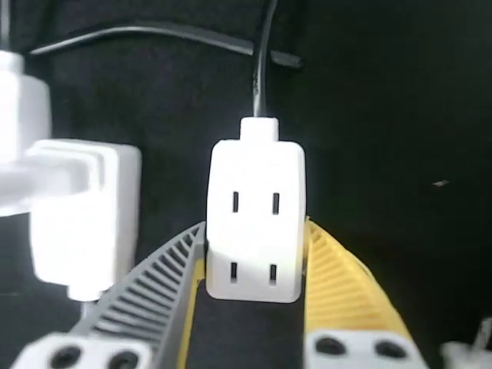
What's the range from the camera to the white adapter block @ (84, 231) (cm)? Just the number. 11.2
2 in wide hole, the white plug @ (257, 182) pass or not Yes
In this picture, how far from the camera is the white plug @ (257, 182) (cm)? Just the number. 10.2
